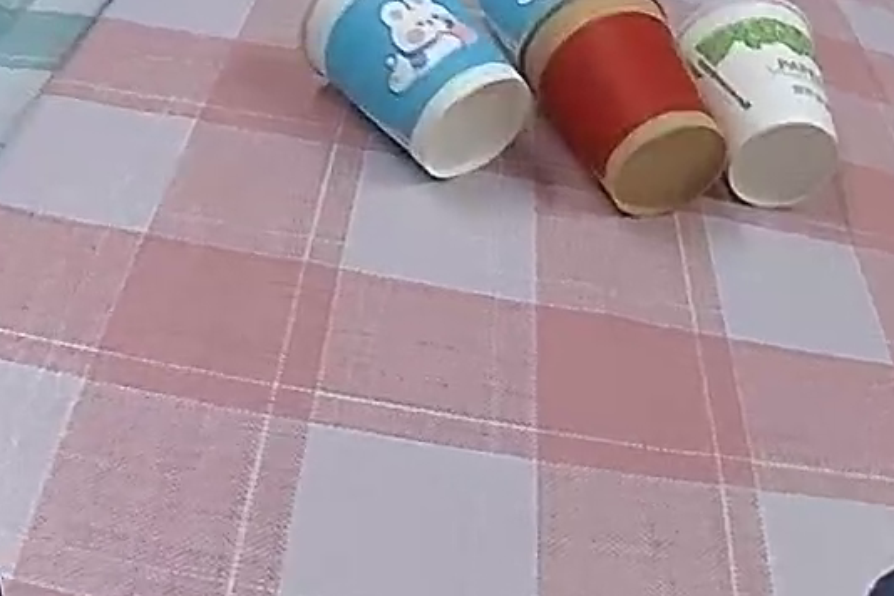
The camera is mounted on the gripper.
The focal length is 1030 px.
[request] if the fingers only open to 0.027 meters, is the red cup located at (623, 97) narrow enough for them?
[reply] No.
[request] Move the red cup located at (623, 97), not the camera: which way, horizontally, gets it centred in the image?
[reply] left
